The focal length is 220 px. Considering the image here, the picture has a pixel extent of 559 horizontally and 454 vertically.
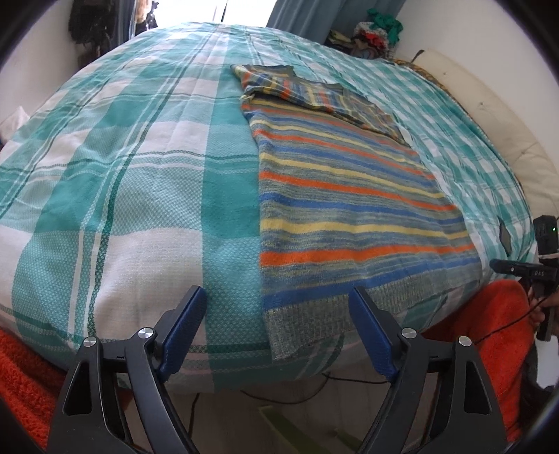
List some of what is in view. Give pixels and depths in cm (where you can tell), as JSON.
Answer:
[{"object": "plaid bed cover", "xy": [122, 175], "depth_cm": 15.4}, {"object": "cream headboard", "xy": [489, 122]}, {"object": "striped knit sweater", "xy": [342, 195], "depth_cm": 20.6}]

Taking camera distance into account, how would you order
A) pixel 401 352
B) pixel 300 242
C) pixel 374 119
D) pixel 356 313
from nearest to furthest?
pixel 401 352, pixel 356 313, pixel 300 242, pixel 374 119

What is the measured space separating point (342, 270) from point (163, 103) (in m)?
0.321

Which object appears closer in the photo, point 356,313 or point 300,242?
point 356,313

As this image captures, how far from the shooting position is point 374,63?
116.0cm

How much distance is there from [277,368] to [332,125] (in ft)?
1.103

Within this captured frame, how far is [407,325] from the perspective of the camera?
0.176m

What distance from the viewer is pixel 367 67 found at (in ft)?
3.544

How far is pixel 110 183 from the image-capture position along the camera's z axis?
5.76 inches

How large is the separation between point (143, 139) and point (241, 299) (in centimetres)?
20.5

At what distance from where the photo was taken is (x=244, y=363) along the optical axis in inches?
4.62

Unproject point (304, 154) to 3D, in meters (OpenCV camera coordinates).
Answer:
(0.031, -0.086, 0.230)

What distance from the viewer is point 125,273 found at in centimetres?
10.7

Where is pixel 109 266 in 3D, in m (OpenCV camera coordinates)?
(-0.106, 0.023, 0.106)

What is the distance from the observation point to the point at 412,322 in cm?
17.8

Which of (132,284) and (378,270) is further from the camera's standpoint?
(378,270)

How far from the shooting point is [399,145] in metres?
0.383

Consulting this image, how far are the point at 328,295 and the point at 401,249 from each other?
10.7cm
